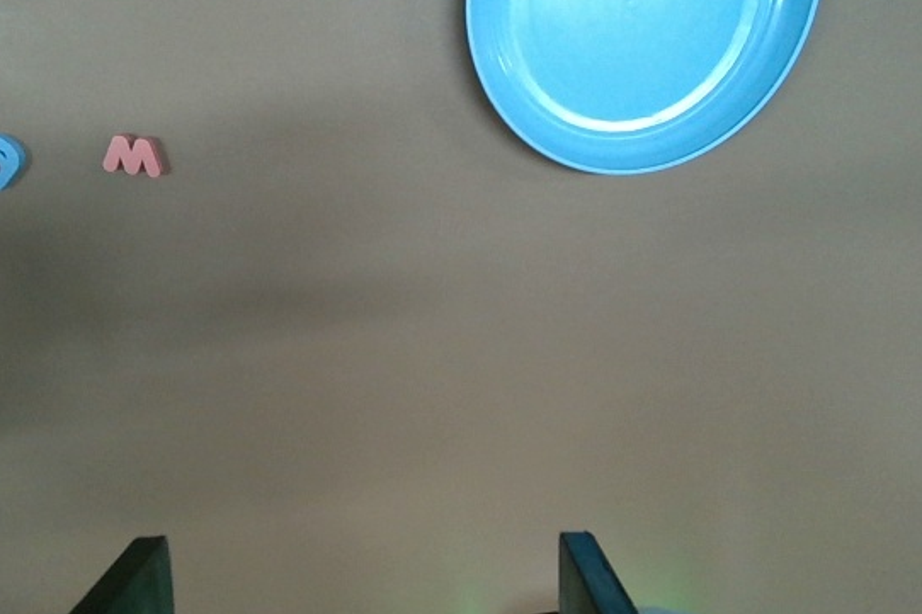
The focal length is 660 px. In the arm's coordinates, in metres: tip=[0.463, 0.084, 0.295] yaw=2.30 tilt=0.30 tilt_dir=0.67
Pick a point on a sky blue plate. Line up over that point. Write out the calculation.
Sky blue plate: pixel (645, 22)
Spot straight below the gripper: (396, 211)
Gap right in the picture ~ 0.148 m
Gap up in the picture ~ 0.116 m
Picture right, in the arm's axes = (cos(yaw), sin(yaw)) = (cos(2.30), sin(2.30)) = (-0.666, 0.746)
Picture up, in the arm's axes = (-sin(yaw), cos(yaw)) = (-0.746, -0.666)
Move = gap right * picture right + gap up * picture up = 0.148 * (-0.666, 0.746) + 0.116 * (-0.746, -0.666) = (-0.185, 0.033) m
New position = tip + move = (0.463, 0.084) + (-0.185, 0.033) = (0.278, 0.117) m
Length of the move = sqrt((-0.185)**2 + 0.033**2) = 0.188 m
Lined up before moving (within 0.02 m)? 0.188 >= 0.02, so no
